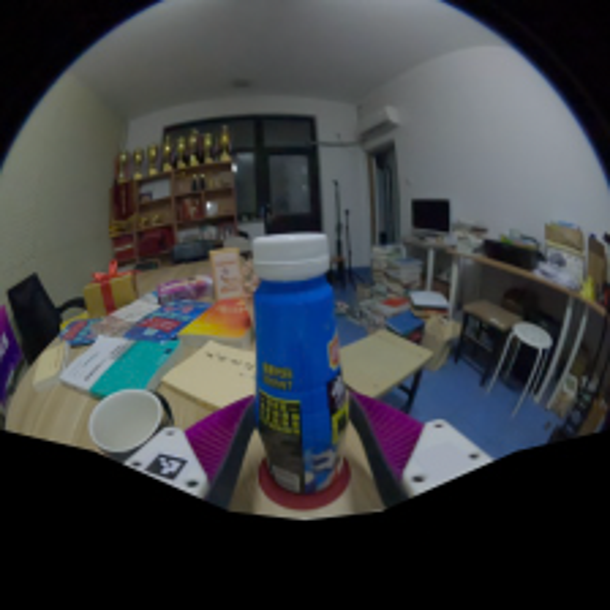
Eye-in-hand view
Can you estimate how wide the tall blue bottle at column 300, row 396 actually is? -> 4.1 centimetres
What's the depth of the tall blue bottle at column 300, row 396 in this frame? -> 11.0 centimetres
